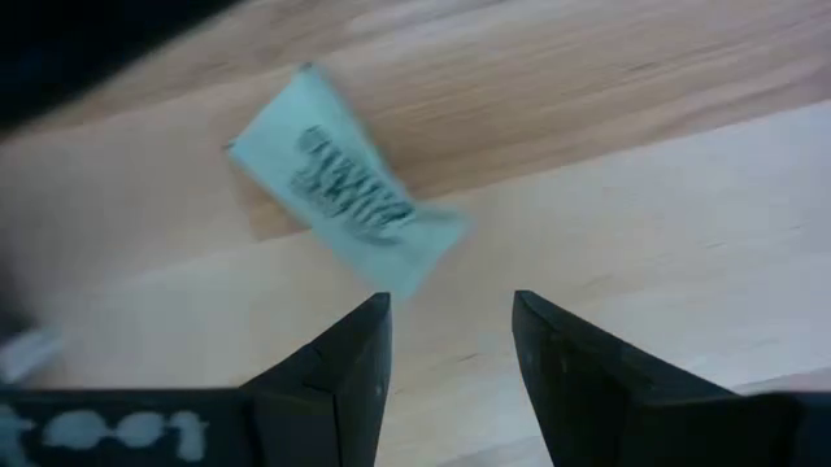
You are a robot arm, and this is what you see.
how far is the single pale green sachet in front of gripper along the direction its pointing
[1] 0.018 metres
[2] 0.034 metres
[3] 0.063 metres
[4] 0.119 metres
1
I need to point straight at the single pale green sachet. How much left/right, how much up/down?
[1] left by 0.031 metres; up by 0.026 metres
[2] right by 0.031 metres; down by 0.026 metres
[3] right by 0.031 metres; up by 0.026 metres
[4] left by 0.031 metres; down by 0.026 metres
1
